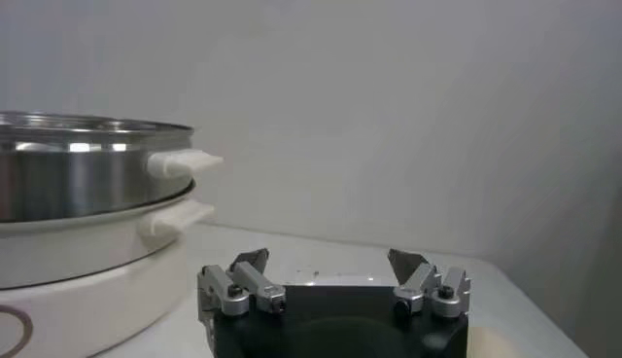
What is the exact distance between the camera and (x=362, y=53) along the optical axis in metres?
0.58

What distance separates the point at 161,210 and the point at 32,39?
0.67 m

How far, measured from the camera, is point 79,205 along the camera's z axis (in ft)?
0.85

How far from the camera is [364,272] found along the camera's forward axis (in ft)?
1.88

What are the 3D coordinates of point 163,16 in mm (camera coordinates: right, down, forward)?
(-302, -328, 631)

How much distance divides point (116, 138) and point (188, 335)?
0.777ft

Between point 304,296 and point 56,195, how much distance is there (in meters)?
0.22

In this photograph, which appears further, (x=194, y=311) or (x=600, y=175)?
(x=600, y=175)

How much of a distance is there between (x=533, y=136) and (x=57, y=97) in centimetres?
97.3

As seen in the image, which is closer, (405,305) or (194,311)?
(405,305)

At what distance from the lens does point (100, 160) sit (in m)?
0.27

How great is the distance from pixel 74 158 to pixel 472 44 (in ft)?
1.92

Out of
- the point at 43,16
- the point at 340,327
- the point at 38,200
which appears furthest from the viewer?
the point at 43,16

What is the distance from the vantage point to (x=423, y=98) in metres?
0.57

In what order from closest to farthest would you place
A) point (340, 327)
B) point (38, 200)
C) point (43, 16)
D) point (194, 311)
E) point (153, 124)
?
point (340, 327), point (38, 200), point (194, 311), point (153, 124), point (43, 16)

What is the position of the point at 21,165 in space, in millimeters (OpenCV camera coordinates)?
(-217, -11, 234)

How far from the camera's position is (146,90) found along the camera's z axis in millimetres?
668

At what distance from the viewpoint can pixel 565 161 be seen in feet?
1.79

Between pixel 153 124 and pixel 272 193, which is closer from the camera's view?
pixel 153 124

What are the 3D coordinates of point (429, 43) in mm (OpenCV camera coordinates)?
(200, -239, 552)

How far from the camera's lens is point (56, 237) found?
259 millimetres

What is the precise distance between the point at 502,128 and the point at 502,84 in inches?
3.00

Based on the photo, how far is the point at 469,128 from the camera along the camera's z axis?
56.5 cm
